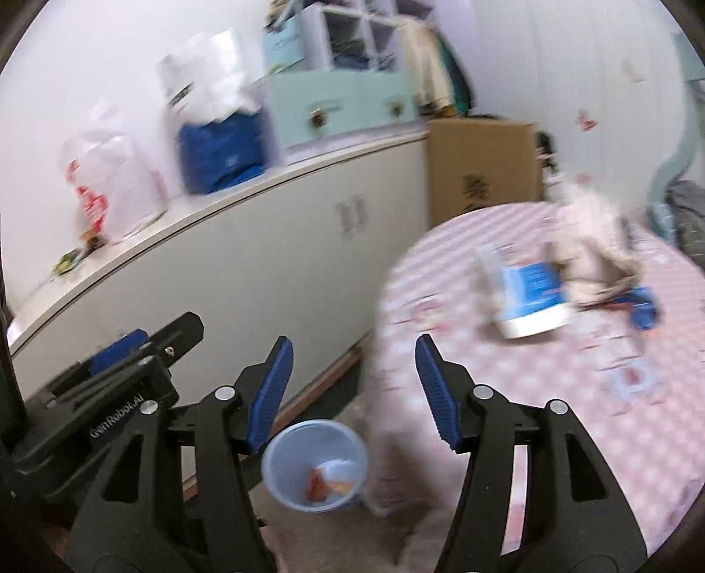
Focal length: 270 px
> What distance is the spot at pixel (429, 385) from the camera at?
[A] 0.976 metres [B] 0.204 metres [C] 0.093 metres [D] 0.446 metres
C
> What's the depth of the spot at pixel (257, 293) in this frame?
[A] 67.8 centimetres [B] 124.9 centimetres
A
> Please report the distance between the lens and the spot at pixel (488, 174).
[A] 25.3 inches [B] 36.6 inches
B
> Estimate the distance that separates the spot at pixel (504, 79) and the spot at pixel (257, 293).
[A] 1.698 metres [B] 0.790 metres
A
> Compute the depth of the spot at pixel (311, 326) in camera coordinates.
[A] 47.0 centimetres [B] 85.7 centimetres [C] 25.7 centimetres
B
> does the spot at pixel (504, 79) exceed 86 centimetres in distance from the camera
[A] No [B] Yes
B
